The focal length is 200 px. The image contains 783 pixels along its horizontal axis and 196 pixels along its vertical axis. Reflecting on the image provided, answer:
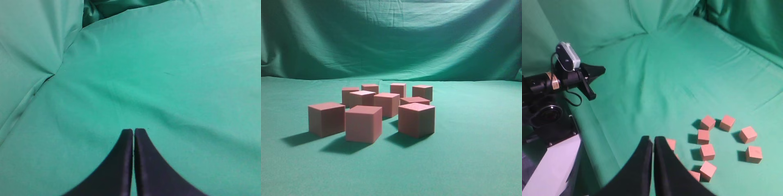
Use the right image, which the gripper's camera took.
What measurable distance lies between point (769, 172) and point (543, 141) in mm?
603

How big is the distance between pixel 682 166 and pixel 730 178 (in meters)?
0.477

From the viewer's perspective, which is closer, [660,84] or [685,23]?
[660,84]

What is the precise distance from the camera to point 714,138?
564mm

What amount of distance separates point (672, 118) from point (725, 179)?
21.7 cm

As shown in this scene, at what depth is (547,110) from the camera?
498 millimetres

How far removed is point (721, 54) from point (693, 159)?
48.8 cm

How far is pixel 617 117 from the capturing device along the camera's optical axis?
25.06 inches

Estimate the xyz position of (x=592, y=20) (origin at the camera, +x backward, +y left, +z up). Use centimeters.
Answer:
(-79.7, 24.3, 27.7)

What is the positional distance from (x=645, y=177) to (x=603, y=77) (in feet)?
2.399

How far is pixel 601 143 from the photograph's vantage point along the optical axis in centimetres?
57.2

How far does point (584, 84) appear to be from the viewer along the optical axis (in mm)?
539

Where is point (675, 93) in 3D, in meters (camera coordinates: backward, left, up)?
(-0.693, -0.078, -0.011)

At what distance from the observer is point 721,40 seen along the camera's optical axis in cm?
90.4

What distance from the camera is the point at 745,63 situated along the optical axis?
2.585 ft

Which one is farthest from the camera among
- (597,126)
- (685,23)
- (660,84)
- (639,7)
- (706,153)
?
(685,23)

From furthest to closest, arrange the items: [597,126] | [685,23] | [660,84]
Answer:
[685,23]
[660,84]
[597,126]

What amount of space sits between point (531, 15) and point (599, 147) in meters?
0.491

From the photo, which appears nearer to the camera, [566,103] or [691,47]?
[566,103]

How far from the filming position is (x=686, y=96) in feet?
2.235

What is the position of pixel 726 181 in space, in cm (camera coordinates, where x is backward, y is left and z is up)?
(-48.6, -17.6, -21.8)

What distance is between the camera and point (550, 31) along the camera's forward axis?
0.737 metres
